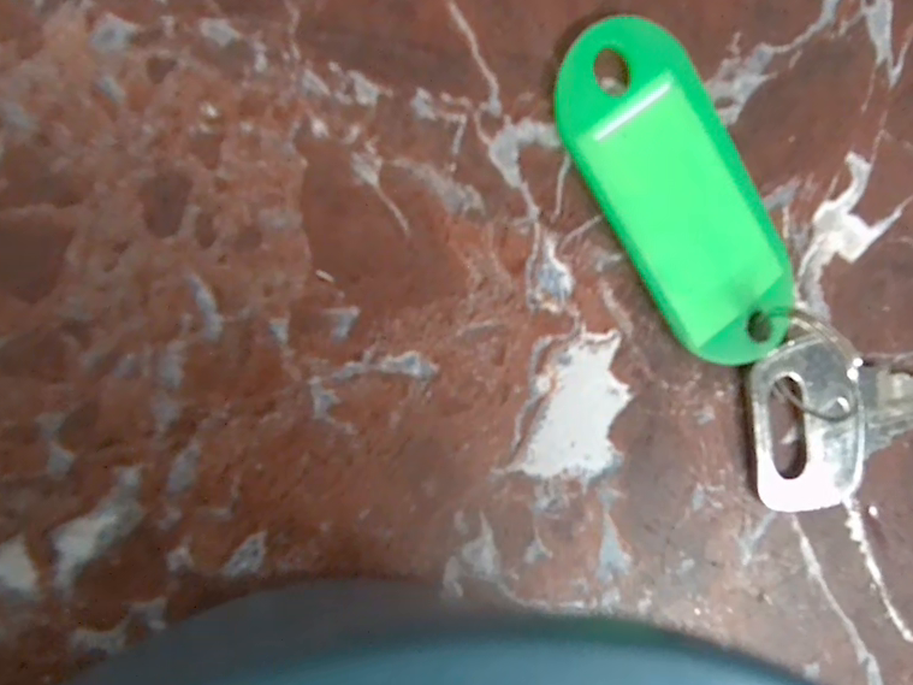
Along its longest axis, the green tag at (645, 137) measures 0.05m.
